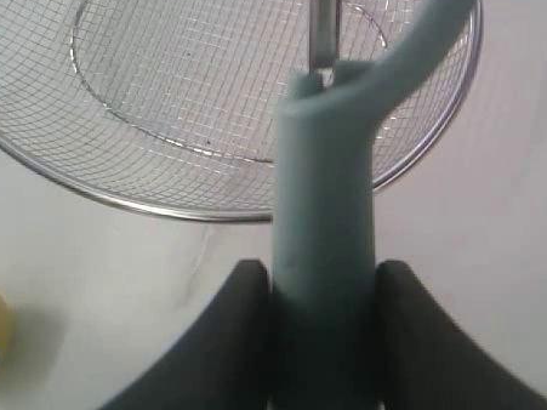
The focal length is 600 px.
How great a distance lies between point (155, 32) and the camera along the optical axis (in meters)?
0.380

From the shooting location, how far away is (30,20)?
15.53 inches

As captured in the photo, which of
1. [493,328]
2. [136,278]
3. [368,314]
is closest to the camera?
[368,314]

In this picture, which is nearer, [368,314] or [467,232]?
[368,314]

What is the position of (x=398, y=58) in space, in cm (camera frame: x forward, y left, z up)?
(10.1, -2.2, 2.5)

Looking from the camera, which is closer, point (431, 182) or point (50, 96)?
point (431, 182)

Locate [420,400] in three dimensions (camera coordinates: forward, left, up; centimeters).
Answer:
(7.1, -1.7, -2.3)

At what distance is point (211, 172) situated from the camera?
0.349 m

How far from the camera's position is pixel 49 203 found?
0.378 m

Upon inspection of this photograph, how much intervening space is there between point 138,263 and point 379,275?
0.263 meters

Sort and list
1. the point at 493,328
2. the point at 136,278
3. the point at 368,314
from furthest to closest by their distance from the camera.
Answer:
the point at 136,278 → the point at 493,328 → the point at 368,314

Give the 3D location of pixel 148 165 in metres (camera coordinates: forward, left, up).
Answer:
(0.359, 0.074, 0.024)

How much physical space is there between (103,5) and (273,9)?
0.118 meters

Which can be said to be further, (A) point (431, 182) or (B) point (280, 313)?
(A) point (431, 182)

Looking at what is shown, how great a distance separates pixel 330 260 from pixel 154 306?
0.828 ft

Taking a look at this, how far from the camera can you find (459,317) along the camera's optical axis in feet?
0.973

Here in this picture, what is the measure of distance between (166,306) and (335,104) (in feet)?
0.852

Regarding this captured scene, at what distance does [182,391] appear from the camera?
8.1 cm

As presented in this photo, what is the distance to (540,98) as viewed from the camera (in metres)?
0.305

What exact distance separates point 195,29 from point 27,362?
216mm

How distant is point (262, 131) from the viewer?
344mm

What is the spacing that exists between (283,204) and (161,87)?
27.8 centimetres

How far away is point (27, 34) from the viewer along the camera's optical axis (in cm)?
39.3
